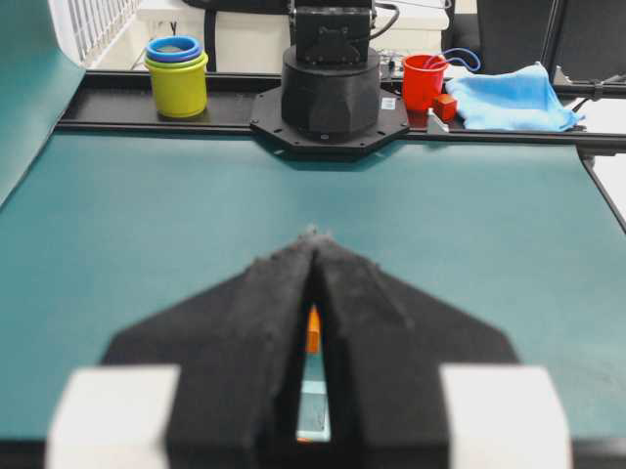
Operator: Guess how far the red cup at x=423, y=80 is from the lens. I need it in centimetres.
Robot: 87.4 centimetres
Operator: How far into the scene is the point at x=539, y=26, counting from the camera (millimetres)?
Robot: 1525 millimetres
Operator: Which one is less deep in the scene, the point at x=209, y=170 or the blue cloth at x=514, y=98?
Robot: The point at x=209, y=170
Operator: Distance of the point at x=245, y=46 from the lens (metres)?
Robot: 1.687 metres
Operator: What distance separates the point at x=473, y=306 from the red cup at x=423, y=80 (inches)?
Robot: 31.6 inches
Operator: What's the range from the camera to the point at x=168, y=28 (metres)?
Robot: 1.609 metres
